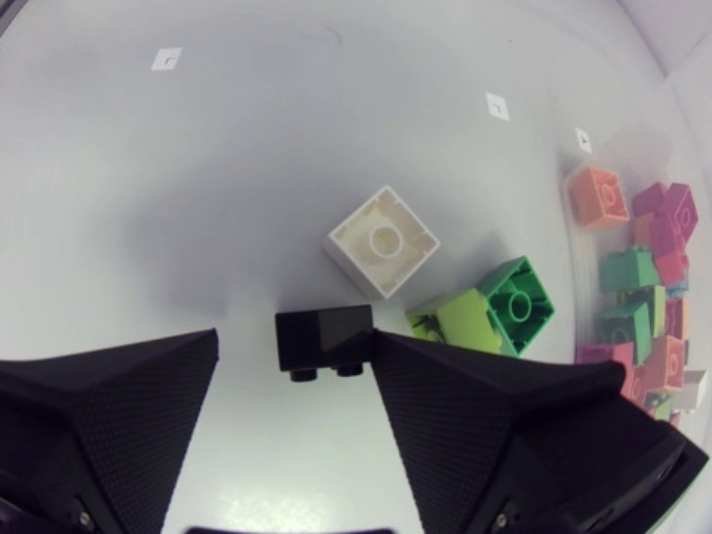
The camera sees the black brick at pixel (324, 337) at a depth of 0.108 meters.
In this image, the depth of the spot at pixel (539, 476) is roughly 0.039 meters.
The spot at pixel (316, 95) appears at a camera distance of 0.155 meters.
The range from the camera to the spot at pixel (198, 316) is 0.127 meters.
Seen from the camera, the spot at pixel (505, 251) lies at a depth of 0.162 meters.
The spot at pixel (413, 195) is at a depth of 0.156 meters.
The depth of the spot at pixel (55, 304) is 0.111 meters.
